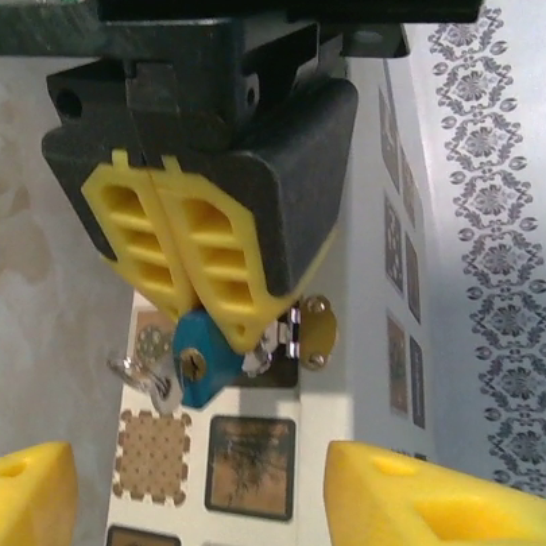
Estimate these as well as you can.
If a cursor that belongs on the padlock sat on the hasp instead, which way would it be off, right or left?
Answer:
right
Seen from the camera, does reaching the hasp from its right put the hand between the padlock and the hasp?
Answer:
no
